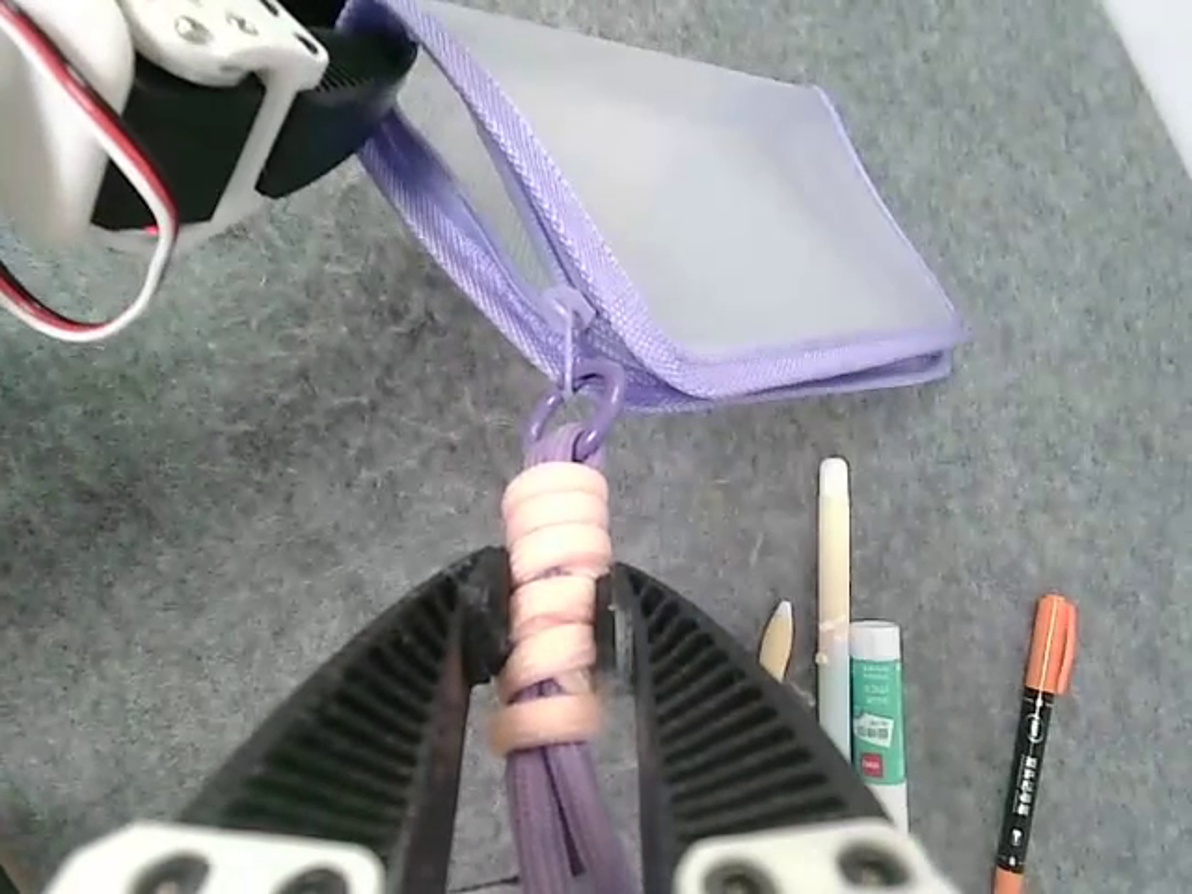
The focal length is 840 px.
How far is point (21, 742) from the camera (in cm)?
26.6
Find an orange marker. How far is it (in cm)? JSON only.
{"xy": [1053, 641], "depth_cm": 34.8}
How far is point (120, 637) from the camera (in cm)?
27.6
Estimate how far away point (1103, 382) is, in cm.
38.4
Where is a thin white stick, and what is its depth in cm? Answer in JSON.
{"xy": [833, 470], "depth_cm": 33.8}
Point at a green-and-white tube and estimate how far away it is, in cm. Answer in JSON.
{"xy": [876, 641], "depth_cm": 32.6}
